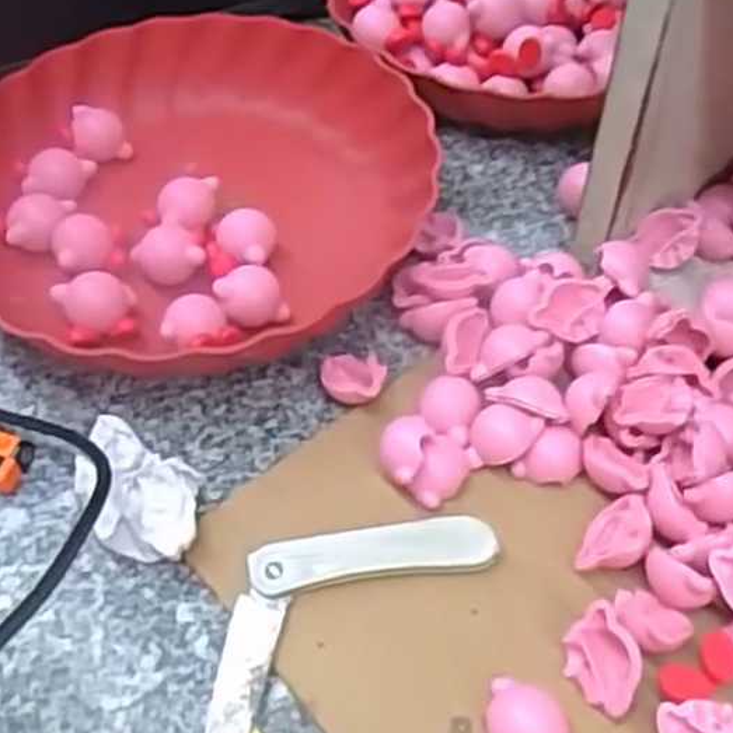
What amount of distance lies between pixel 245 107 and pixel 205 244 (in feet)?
0.400

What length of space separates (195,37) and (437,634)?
1.220 feet

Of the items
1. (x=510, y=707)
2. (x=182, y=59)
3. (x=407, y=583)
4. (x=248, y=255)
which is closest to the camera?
(x=510, y=707)

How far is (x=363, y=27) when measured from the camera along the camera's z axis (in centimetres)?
57.0

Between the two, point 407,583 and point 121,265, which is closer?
point 407,583

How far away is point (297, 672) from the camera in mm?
385

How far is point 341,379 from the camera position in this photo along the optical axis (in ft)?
1.490

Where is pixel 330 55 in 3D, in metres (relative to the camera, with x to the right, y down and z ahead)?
(-0.021, -0.180, 0.562)

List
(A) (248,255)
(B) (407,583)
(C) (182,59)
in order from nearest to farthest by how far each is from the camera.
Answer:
(B) (407,583), (A) (248,255), (C) (182,59)

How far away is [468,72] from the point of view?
0.555m

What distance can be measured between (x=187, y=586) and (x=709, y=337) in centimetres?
24.2

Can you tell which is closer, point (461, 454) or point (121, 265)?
point (461, 454)

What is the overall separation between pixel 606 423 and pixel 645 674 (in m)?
0.100

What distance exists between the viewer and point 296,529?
412mm

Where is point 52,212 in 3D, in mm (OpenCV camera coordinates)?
(-161, -80, 515)

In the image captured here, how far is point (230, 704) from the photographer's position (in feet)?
1.235

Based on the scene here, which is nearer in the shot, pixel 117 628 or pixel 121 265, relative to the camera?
pixel 117 628

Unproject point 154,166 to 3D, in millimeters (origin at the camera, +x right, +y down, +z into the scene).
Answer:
(-123, -118, 578)

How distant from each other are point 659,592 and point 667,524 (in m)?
0.028

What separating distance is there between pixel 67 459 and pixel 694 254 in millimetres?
309

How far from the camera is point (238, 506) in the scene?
42.6 centimetres

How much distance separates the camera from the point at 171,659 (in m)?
0.394

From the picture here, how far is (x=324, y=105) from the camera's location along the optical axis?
57.6 cm
